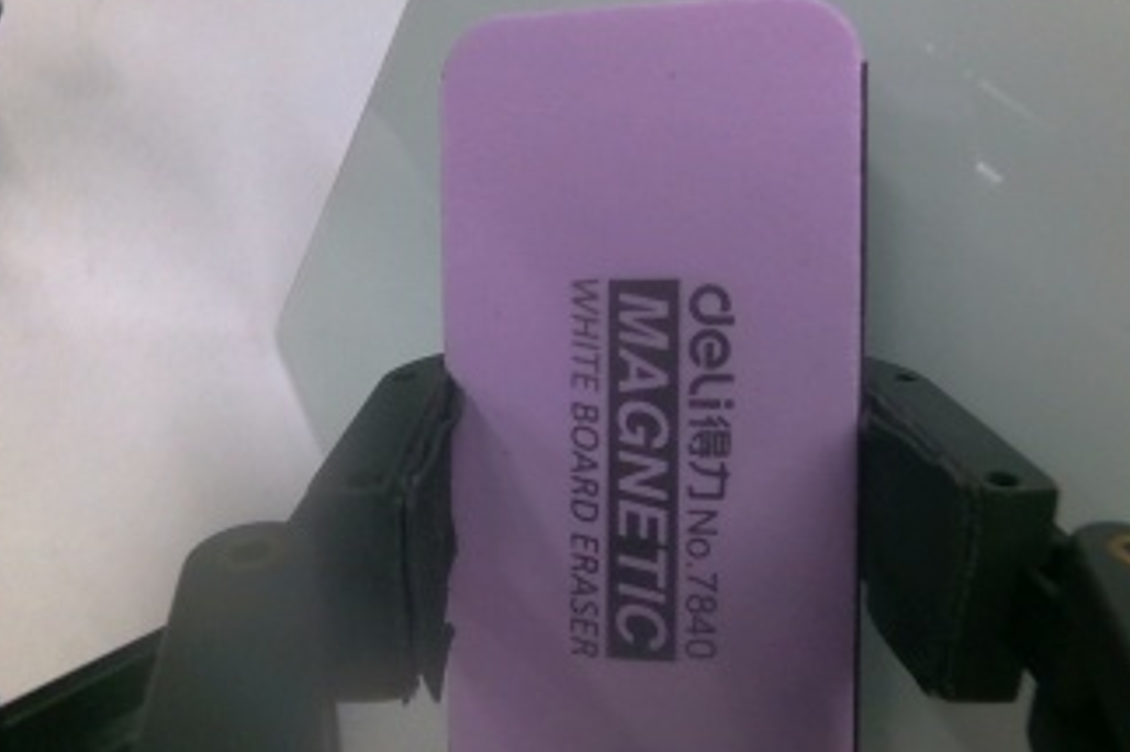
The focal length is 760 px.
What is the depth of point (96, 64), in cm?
31.3
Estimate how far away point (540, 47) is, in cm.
8.7
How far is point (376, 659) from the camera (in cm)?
7.2
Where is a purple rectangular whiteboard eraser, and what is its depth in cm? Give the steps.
Position in the image: (652, 124)
Endpoints: (463, 391), (858, 391)
Apparent size = 858 - 463 = 395 px
Physical size ≈ 4.4 cm
Distance = focal length * physical size / apparent size = 760 * 4.4 / 395 = 8.5 cm
